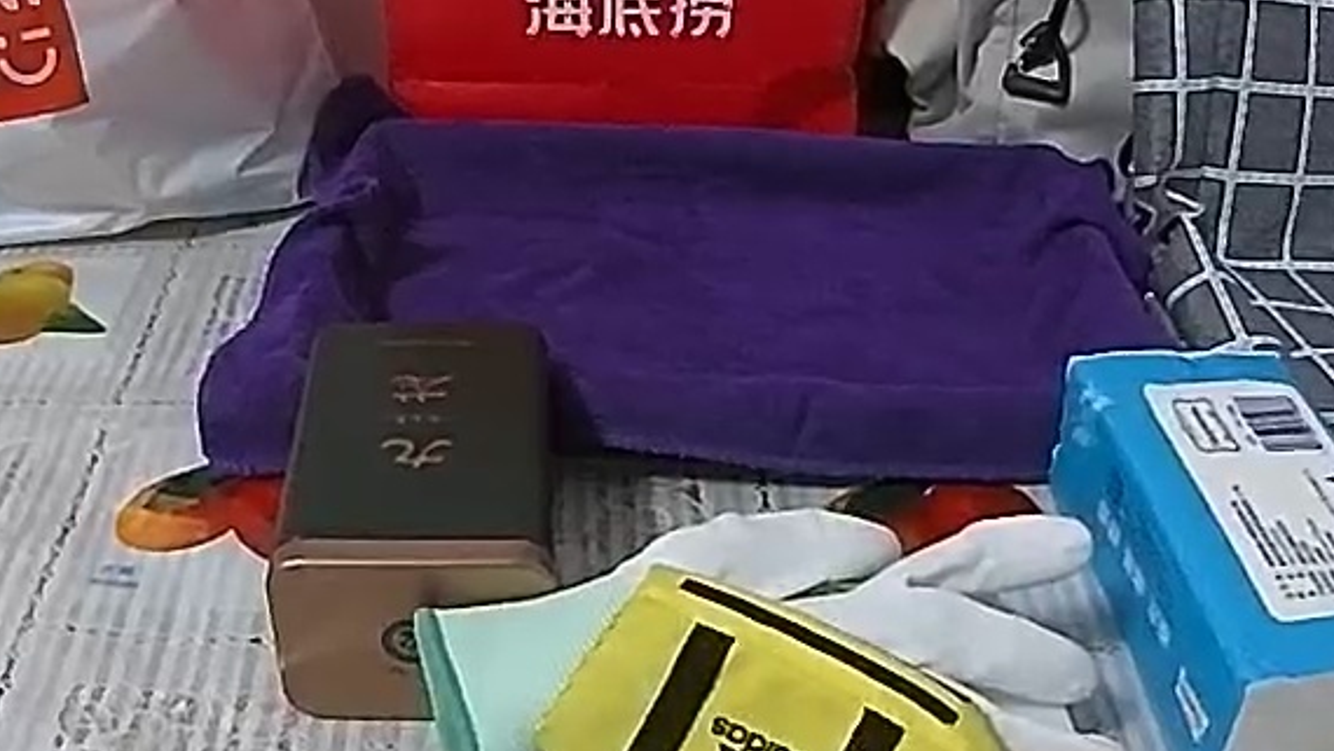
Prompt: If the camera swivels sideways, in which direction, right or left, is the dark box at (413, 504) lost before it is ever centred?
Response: Right.

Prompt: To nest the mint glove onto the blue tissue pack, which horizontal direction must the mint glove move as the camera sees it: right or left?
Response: Right.

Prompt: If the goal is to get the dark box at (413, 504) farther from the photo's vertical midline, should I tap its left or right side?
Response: Right.

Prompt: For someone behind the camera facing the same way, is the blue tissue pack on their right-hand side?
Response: Yes.

